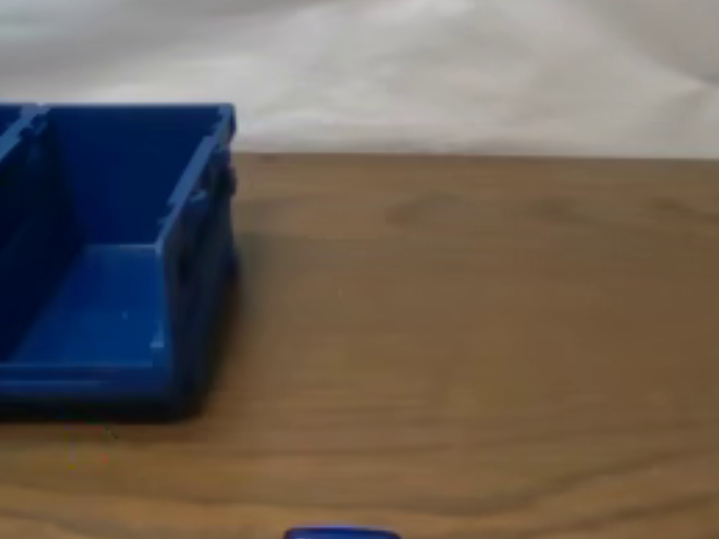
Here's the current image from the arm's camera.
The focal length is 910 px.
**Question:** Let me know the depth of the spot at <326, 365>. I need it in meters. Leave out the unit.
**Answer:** 0.419

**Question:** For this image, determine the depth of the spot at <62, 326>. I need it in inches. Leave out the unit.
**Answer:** 17.6

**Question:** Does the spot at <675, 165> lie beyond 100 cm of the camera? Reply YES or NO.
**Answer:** NO

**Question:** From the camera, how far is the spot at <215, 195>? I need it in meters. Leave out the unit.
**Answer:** 0.427

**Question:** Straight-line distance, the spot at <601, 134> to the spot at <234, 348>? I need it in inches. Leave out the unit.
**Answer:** 12.1

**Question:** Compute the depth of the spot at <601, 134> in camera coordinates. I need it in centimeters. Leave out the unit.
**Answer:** 60.4

